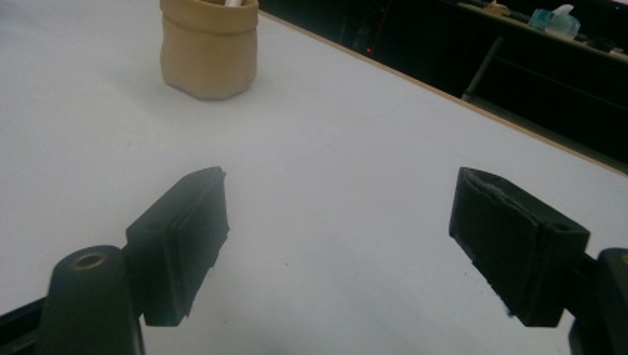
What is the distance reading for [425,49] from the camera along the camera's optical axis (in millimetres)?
1610

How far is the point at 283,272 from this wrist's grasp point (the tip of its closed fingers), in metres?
0.07

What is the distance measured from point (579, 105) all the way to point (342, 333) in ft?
5.68

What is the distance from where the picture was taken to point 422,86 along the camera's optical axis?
1.523ft

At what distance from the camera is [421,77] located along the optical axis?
5.461 ft

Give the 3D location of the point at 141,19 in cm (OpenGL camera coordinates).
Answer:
(-21.2, 19.4, -39.3)

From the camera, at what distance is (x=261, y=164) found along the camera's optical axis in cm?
22.0

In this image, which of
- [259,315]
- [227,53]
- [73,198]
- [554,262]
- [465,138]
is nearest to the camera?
[554,262]

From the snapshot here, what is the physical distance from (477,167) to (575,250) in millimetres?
257

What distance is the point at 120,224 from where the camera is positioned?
15.6 cm

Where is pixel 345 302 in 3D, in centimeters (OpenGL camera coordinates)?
(1.5, -6.0, -15.3)

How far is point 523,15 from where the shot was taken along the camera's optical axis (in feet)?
4.00

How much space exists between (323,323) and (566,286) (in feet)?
0.32

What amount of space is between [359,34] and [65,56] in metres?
1.87

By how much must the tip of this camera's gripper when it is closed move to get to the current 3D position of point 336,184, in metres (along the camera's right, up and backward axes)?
(0.007, 0.002, -0.112)

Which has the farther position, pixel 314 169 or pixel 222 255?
pixel 314 169

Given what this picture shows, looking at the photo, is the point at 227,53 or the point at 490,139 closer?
the point at 227,53

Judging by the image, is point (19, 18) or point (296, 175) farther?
point (19, 18)

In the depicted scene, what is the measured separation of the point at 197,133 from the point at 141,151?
0.04 metres

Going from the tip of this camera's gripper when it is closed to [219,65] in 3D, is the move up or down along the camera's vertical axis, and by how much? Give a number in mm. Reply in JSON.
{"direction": "up", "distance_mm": 95}

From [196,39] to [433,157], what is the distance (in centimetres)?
22.1

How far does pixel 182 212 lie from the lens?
0.07 metres

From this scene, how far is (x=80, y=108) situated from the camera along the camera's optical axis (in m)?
0.22

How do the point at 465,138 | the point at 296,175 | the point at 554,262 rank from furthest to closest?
1. the point at 465,138
2. the point at 296,175
3. the point at 554,262

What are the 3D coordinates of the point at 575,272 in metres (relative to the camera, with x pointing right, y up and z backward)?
(0.053, -0.020, -0.065)

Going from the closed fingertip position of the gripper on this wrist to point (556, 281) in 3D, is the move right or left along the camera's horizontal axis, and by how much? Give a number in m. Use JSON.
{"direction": "right", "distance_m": 0.042}

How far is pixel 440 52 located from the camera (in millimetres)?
1530
